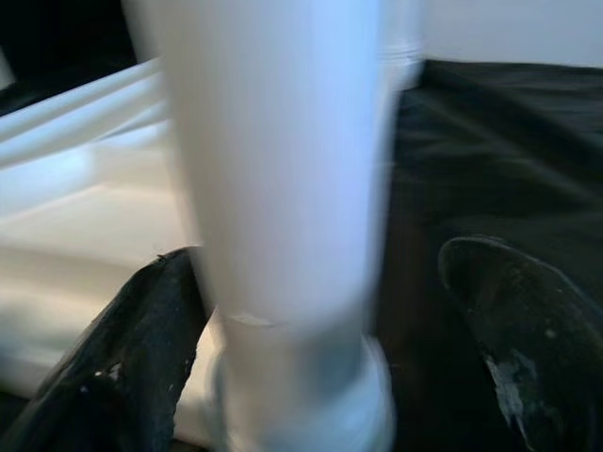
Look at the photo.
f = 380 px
farther from viewpoint the leg at column 284, row 169 vs the spot at column 190, row 313: The spot at column 190, row 313
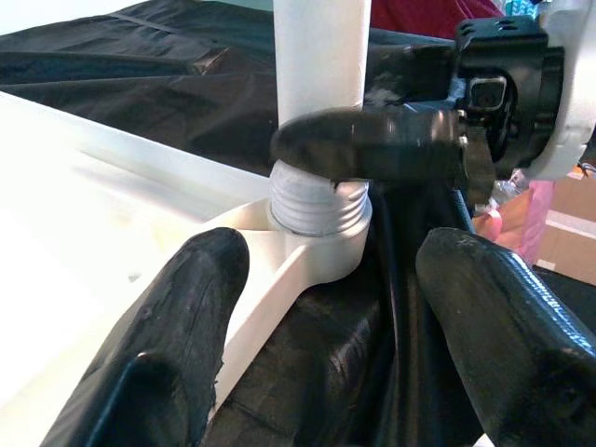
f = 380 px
farther from viewpoint the spot at column 485, row 256 vs the threaded collar at column 321, row 209: The threaded collar at column 321, row 209
